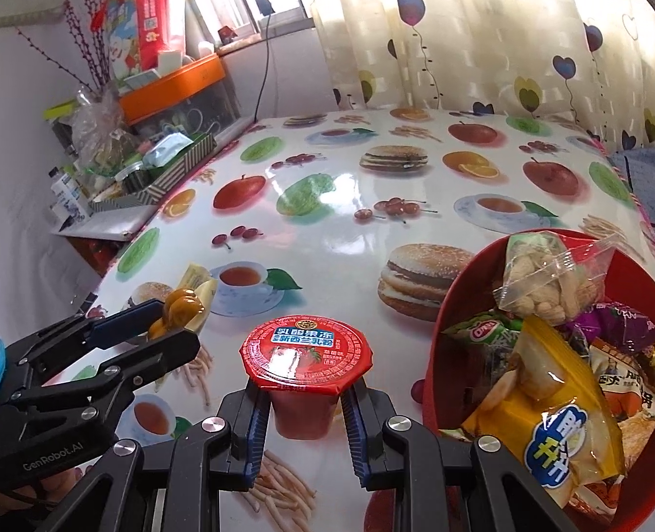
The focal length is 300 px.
[request] From where the camera sits, does pixel <148, 287> lie nearer than pixel <182, 515>?
[reply] no
[request] Give the depth of the packet @ <182, 304> relative to the camera. In inches, please.
[reply] 5.8
[request] Which one is deeper in the image, the red lid @ <306, 357> or pixel <460, 334>?
[reply] pixel <460, 334>
[request] What's the depth to the red basket @ <455, 295>? In inches, please.
[reply] 6.6
[request] Nearer to camera: pixel <147, 217>, or pixel <53, 247>?
[reply] pixel <147, 217>
[request] How far is the packet @ <182, 304> to the red basket @ <455, 295>? In inches, please.
[reply] 6.2
[request] Tell me if pixel <298, 387> is nearer to the camera than 1.6 inches.
[reply] no
[request] Could you estimate how far pixel <168, 368> is from the camera? In inches, please.
[reply] 5.0
